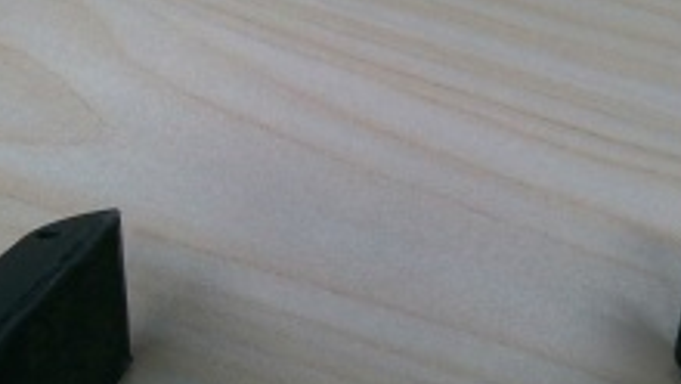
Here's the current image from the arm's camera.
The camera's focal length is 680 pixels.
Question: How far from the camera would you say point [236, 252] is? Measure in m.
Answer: Close to 0.107 meters.

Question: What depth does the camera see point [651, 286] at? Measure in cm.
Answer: Approximately 10.4 centimeters.

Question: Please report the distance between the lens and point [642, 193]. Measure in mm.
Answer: 113 millimeters.

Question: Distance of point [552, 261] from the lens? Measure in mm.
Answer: 107 millimeters or so.

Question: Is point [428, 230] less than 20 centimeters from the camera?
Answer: yes

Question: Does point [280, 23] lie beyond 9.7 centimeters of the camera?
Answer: yes

